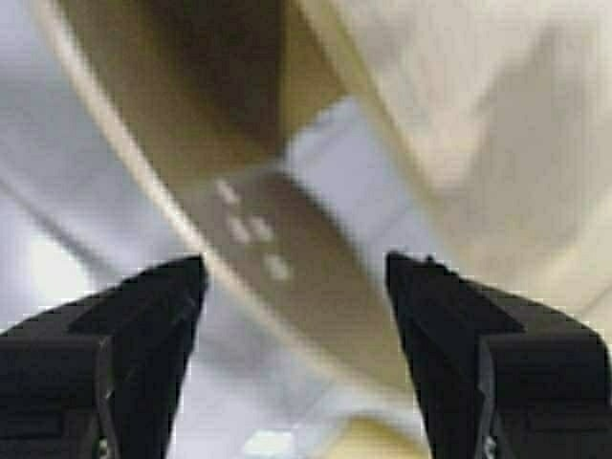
Prompt: I'd like the distance from the camera to the spot at column 190, row 437. No need to be exact.
Response: 132 cm.

Prompt: For this image, determine the depth of the spot at column 38, row 198. No need to be exact.
Response: 100 cm.

Prompt: Find the distance between the spot at column 59, row 226 and the camera. No need to be exact.
Response: 103 cm.

Prompt: Checking: how far is the spot at column 141, row 258 from my camera right now? No need to be exact.
Response: 111 cm.

Prompt: Guess how far the spot at column 114, row 167 is from the lens. No need to be exact.
Response: 102 cm.

Prompt: Camera-to-spot at column 48, row 284 range? No need to be exact.
Response: 107 cm.

